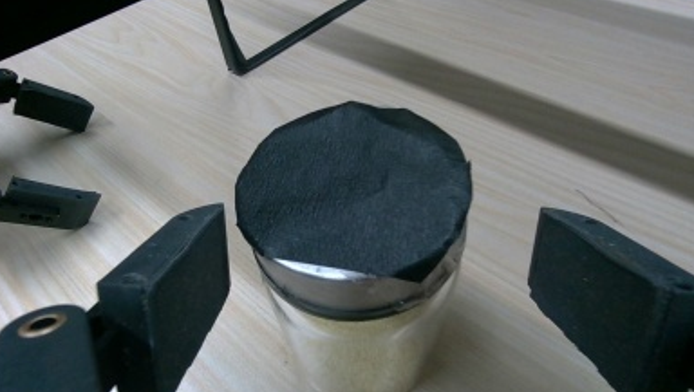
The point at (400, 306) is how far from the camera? 8.6 centimetres
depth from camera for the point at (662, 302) 6.3 centimetres
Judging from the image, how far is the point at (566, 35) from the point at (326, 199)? 33.9 centimetres
